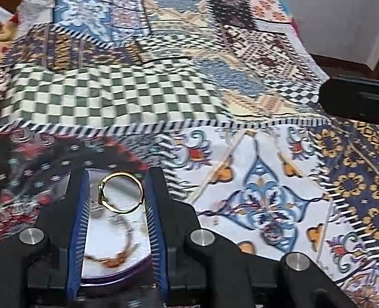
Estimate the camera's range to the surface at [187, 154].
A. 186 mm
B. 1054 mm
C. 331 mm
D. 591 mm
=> C
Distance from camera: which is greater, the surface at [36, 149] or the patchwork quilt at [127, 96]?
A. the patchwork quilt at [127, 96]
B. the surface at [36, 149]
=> A
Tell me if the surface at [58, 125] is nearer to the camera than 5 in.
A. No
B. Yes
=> A
